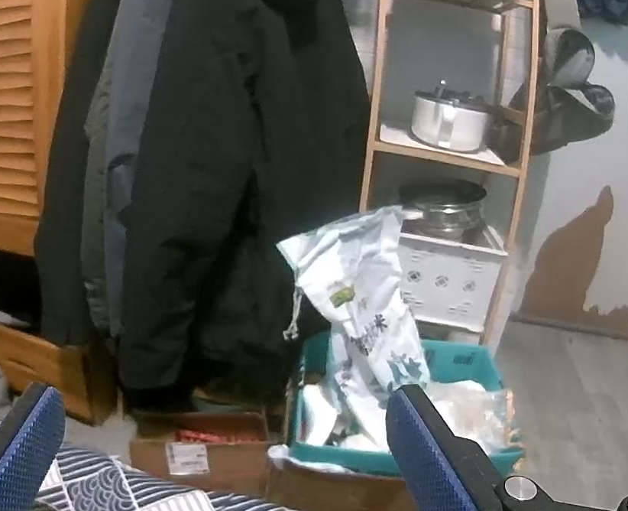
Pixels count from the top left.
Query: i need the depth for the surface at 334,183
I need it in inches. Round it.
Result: 31 inches.
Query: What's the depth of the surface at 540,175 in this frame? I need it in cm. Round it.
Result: 107 centimetres.
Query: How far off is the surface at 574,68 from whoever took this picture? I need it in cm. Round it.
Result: 76 centimetres.
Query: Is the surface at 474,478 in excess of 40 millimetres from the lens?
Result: Yes.
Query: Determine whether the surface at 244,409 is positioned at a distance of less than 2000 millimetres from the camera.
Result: Yes.
